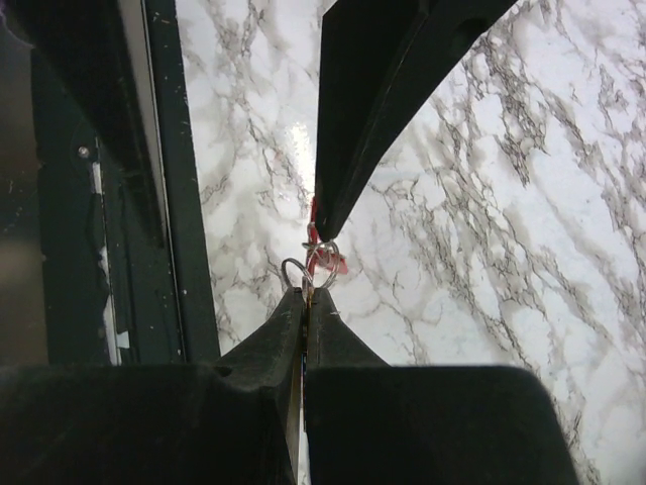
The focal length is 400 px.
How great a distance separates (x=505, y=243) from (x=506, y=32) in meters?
0.288

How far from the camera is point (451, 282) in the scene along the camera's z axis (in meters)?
0.438

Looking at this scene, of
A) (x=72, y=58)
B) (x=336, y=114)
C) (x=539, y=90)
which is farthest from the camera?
(x=539, y=90)

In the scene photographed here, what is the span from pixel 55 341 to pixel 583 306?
563 mm

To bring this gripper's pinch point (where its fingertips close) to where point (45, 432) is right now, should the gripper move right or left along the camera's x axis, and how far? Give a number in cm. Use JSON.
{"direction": "left", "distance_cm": 1.6}

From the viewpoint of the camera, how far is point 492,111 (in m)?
0.491

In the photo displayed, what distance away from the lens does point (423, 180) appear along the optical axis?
461mm

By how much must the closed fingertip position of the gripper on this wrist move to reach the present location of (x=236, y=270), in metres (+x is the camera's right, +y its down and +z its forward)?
(-0.087, 0.007, 0.267)

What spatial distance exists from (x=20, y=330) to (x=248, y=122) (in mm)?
314

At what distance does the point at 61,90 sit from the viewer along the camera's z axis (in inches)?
17.24

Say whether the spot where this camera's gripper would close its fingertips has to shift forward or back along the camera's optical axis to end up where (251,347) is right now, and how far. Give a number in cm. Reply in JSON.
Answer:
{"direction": "back", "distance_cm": 5.8}

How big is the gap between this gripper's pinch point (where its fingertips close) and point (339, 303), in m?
0.275

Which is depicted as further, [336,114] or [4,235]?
[4,235]

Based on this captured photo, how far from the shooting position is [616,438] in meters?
0.419

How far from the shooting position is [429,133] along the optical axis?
0.475 m

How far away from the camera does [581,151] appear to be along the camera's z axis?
49.2cm

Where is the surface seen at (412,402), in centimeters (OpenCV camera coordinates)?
(0.7, 1.3, 3.2)

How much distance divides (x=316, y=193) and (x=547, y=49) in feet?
1.771

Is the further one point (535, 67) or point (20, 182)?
point (535, 67)

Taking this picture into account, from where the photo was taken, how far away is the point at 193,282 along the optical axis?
41.2 centimetres

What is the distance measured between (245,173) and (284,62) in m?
0.150

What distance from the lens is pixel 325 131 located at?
0.434ft

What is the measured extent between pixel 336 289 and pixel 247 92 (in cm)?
25.1

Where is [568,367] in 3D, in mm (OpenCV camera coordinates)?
(267, 134, 430)

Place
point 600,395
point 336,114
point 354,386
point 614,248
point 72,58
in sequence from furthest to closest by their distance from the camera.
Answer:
1. point 614,248
2. point 600,395
3. point 336,114
4. point 72,58
5. point 354,386

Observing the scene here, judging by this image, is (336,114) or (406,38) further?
(336,114)

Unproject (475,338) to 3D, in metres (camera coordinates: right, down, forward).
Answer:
(0.162, 0.102, 0.427)
